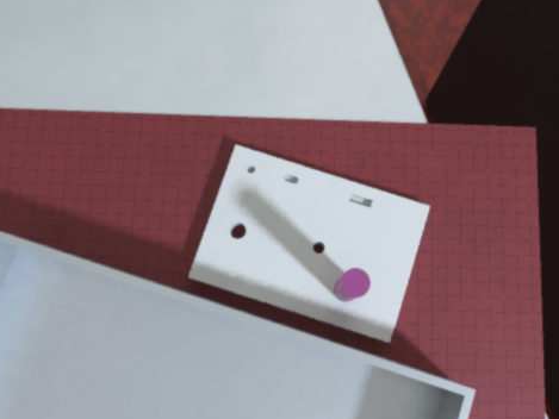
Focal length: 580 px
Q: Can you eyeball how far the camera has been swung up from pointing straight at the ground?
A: 11 degrees
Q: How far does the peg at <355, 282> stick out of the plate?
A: 70 millimetres
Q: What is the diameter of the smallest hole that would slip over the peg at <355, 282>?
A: 16 millimetres
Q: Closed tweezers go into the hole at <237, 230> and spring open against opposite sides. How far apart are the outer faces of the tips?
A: 11 millimetres
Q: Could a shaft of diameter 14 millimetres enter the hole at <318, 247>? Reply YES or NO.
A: NO
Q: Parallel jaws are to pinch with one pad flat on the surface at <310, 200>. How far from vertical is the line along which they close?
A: 0 degrees
